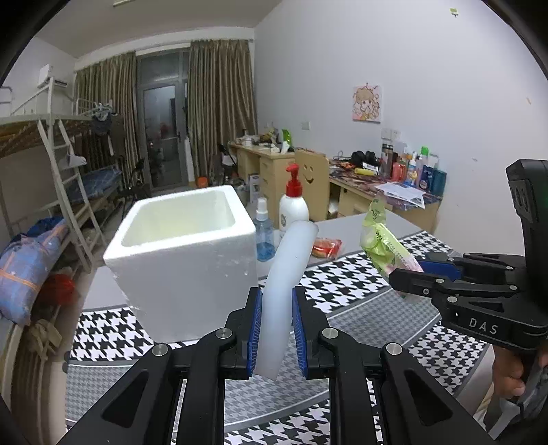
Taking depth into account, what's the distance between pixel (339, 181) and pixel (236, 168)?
Around 2.244 metres.
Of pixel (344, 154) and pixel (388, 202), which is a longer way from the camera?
That's pixel (344, 154).
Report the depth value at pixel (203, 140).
Around 3.126 metres.
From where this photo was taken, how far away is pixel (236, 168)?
Roughly 2.937 metres.
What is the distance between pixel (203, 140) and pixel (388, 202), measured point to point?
It comes to 3.261 metres.
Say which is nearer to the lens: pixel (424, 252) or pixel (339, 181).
Pixel (424, 252), I think.
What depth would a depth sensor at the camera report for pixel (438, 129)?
I'd say 0.824 metres.
